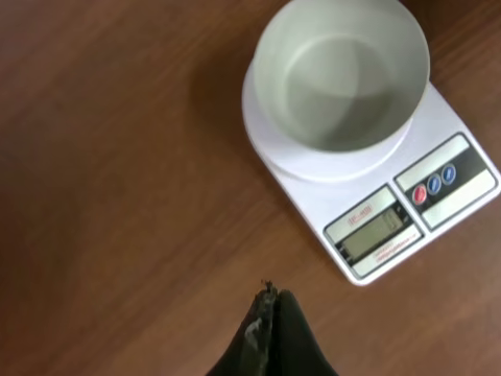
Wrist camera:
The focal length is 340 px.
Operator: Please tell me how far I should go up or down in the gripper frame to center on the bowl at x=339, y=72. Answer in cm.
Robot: up: 3.6 cm
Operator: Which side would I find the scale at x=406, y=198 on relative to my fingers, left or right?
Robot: right
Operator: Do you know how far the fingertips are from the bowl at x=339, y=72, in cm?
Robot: 22.6 cm
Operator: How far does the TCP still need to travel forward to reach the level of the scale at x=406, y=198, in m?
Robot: 0.181 m
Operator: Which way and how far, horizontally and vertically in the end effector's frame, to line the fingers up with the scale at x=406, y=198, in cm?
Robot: right: 10.5 cm, down: 6.1 cm
